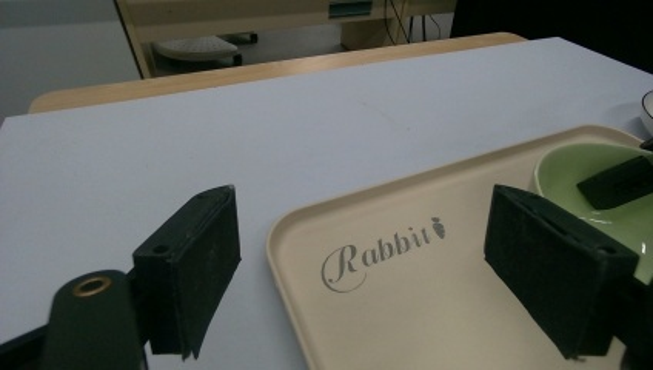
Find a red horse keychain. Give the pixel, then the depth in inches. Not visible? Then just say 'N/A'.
N/A
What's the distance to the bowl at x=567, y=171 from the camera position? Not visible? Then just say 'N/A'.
9.2 in
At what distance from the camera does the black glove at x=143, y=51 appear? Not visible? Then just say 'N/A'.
N/A
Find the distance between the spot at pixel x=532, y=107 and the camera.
15.6 in
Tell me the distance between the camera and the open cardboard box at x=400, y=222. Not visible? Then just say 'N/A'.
N/A
